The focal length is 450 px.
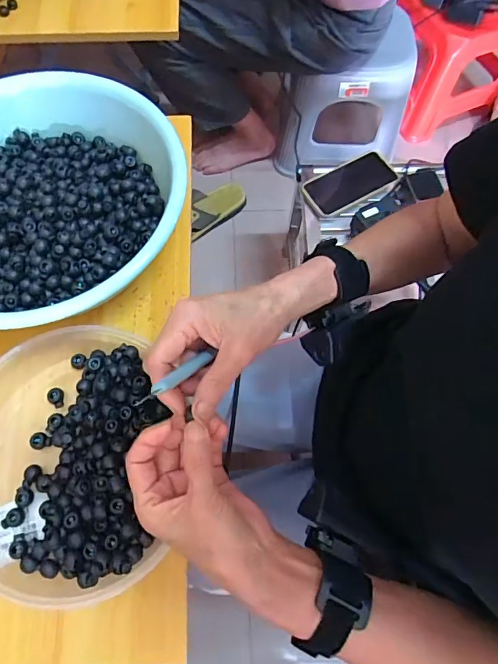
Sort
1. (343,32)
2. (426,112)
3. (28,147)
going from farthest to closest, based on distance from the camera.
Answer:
(426,112), (343,32), (28,147)

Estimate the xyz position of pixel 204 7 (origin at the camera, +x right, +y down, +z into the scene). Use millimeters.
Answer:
(-81, -595, 766)

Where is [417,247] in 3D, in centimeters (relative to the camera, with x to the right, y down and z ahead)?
(14.7, -7.5, 39.3)

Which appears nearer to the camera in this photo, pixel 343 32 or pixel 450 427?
pixel 450 427

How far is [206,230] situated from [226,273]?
114mm

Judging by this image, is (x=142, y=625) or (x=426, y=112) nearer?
(x=142, y=625)

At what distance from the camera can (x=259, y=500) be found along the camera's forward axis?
0.515 m

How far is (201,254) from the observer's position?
40.98 inches

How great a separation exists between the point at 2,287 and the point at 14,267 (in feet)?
0.078

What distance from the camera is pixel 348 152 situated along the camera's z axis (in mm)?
1062

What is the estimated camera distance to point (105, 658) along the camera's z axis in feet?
1.226

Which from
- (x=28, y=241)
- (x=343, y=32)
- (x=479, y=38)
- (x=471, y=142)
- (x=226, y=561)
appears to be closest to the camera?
(x=226, y=561)

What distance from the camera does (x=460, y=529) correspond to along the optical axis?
1.201 feet

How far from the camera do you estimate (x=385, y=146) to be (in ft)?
3.416

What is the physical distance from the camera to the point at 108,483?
0.395 meters

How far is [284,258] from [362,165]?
0.327 meters

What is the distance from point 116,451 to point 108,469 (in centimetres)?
1.6

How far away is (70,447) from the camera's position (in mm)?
416

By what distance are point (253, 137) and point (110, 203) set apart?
729 millimetres

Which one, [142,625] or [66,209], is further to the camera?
[66,209]

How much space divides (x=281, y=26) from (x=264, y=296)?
689 millimetres

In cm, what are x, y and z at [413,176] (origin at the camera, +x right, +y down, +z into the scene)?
(26.5, -25.4, 71.6)

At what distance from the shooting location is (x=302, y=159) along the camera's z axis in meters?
1.081
